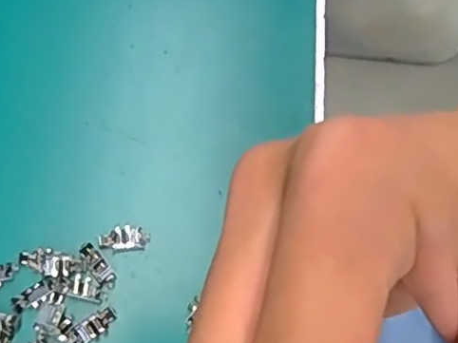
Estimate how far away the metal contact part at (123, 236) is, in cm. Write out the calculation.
Opposite edges: (97, 241), (149, 236)
Physical size ≈ 2.8 cm
Size in the image = √((149 - 97)² + (241 - 236)²) = 52 px
Focal length ≈ 590 px
Distance = focal length × physical size / size in the image = 590 × 2.8 / 52 = 31.8 cm
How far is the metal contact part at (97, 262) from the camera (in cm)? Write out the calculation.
Opposite edges: (82, 245), (112, 286)
Physical size ≈ 2.6 cm
Size in the image = √((112 - 82)² + (286 - 245)²) = 51 px
Distance = focal length × physical size / size in the image = 590 × 2.6 / 51 = 30.1 cm
